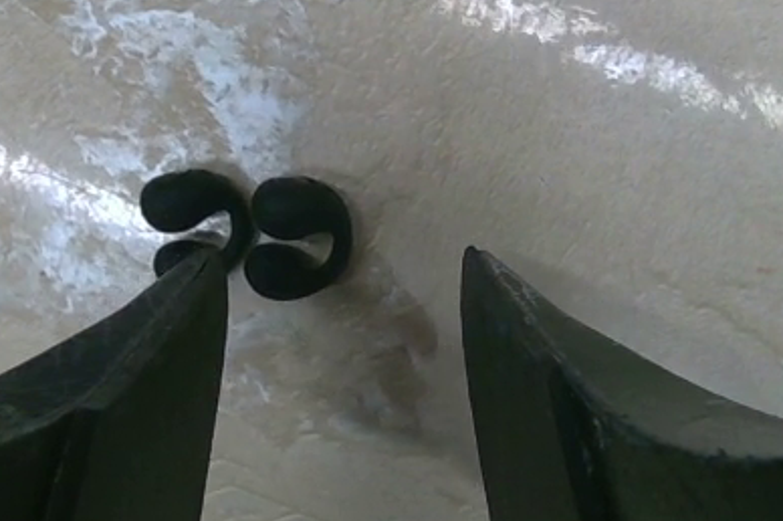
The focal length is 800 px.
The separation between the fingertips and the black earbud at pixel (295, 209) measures 1.0 inches.
